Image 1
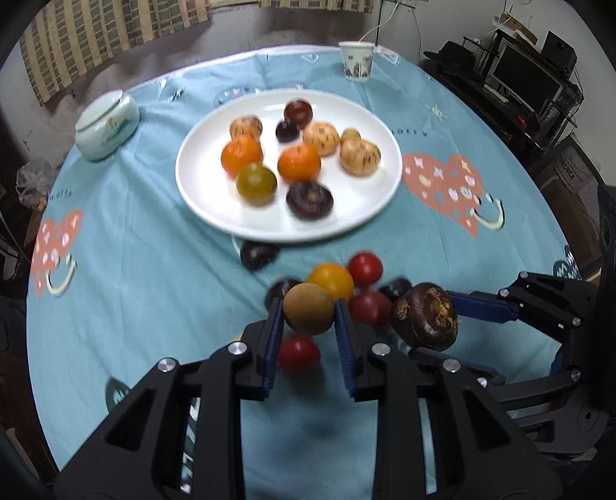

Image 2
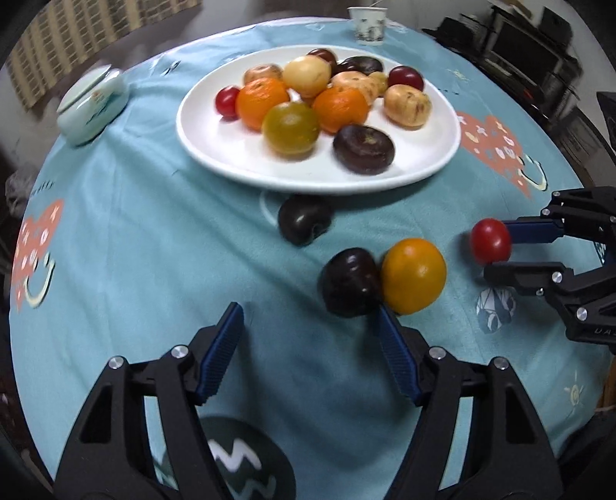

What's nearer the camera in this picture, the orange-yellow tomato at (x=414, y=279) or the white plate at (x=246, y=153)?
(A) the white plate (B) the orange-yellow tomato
(B) the orange-yellow tomato
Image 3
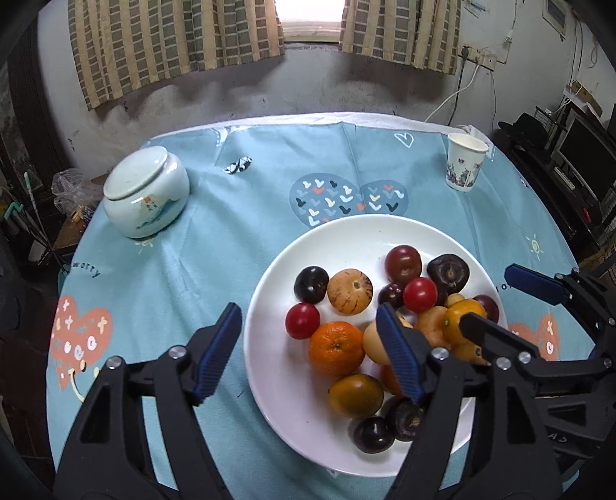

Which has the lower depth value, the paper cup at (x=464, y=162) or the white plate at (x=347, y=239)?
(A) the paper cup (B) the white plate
(B) the white plate
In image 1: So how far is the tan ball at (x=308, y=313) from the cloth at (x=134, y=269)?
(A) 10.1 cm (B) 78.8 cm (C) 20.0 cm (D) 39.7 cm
(C) 20.0 cm
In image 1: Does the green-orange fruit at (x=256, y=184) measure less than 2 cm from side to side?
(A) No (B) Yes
(A) No
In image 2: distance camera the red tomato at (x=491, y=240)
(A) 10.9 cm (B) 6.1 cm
(A) 10.9 cm
